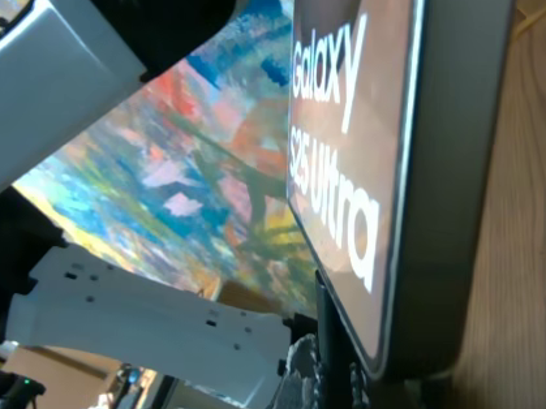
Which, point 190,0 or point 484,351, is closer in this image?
point 190,0

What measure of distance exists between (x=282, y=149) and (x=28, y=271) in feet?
2.439

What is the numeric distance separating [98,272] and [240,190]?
2.880ft

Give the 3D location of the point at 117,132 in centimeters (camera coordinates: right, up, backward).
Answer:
(-40.7, 19.2, -118.4)

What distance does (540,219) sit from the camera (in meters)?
0.385

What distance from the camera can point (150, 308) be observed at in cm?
32.0

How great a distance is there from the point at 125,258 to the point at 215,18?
175.0 centimetres

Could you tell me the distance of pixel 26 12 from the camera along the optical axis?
20.7 centimetres

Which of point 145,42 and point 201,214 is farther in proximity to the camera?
point 201,214

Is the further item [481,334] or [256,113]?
[256,113]

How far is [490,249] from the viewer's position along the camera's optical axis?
0.429 m

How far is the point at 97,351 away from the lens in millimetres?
315

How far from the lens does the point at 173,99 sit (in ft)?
3.316

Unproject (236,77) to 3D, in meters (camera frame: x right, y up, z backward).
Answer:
(-0.072, 0.263, -0.895)

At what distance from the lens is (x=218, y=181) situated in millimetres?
1200

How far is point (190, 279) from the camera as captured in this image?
5.829ft

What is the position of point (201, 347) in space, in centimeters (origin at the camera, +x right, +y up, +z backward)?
(-5.2, -10.5, -31.9)

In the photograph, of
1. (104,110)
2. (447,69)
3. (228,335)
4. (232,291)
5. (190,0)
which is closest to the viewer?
(447,69)

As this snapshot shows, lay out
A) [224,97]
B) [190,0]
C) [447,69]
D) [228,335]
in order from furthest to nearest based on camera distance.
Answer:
[224,97] > [228,335] > [190,0] > [447,69]

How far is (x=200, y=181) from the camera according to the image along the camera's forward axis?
122.9 cm

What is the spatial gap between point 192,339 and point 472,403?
250 mm

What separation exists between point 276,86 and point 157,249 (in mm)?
983

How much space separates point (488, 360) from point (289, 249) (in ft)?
3.257
